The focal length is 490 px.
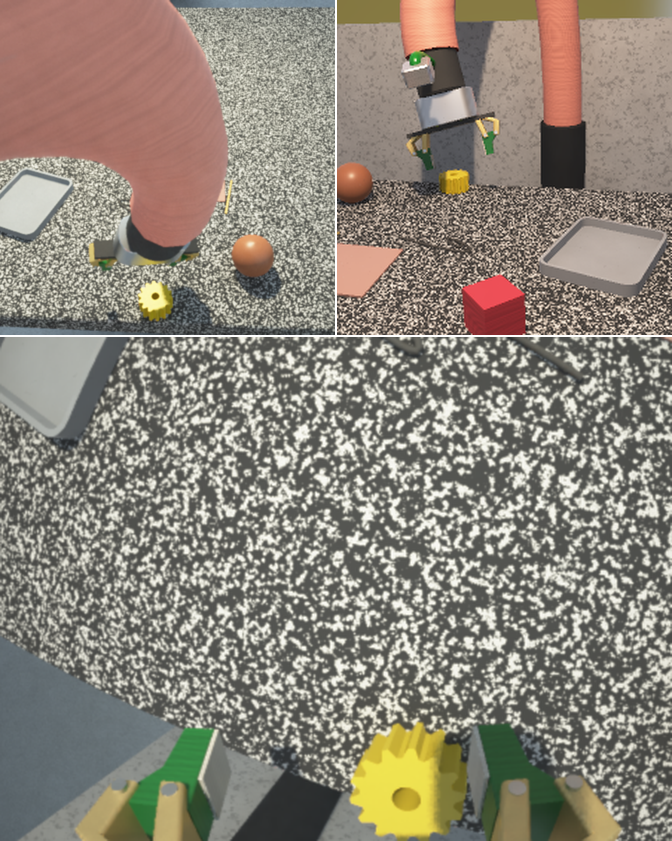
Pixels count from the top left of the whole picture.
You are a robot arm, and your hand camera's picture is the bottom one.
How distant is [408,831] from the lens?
170 millimetres

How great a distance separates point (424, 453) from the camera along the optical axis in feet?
0.56

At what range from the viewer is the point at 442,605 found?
176 mm

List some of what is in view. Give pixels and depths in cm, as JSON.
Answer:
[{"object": "gear", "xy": [416, 774], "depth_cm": 16.5}]

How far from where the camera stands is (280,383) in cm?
18.1

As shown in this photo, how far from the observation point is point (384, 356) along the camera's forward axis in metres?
0.17

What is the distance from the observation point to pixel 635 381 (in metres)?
0.14

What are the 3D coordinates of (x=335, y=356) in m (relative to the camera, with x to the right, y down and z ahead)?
(-0.002, -0.089, 0.173)

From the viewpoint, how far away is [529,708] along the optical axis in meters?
0.17

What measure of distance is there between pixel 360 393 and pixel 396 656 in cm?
10.0

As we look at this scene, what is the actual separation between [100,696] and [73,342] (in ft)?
3.63

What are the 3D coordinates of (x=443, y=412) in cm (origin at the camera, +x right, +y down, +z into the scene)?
(3.8, -6.4, 16.5)

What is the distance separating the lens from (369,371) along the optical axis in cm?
17.1
